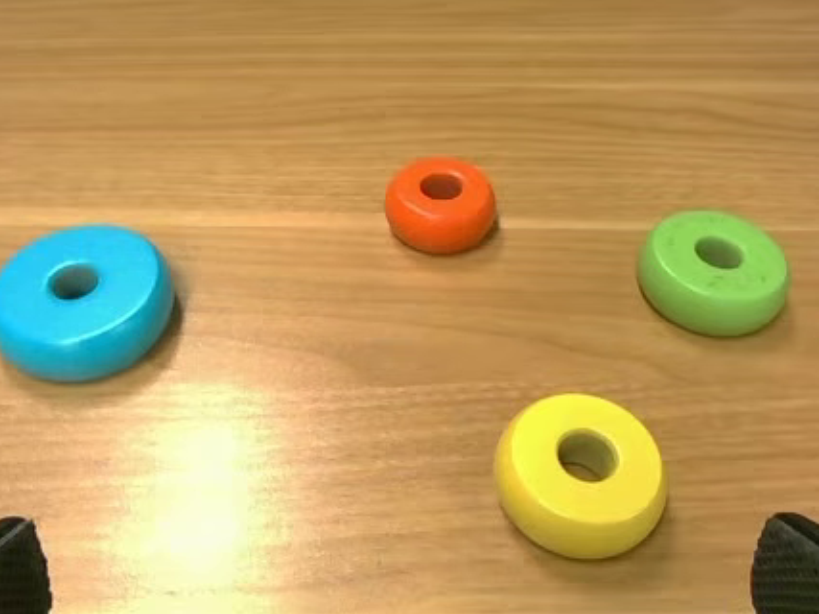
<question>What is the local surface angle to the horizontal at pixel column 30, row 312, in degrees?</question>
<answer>4 deg</answer>
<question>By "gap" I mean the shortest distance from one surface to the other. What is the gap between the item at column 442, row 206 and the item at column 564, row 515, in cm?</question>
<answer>8 cm</answer>
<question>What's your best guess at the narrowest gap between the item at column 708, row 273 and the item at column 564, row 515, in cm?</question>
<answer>6 cm</answer>
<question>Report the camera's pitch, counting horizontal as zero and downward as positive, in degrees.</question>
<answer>47 deg</answer>
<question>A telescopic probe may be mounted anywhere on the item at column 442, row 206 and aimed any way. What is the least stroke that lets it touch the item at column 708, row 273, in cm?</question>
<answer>5 cm</answer>
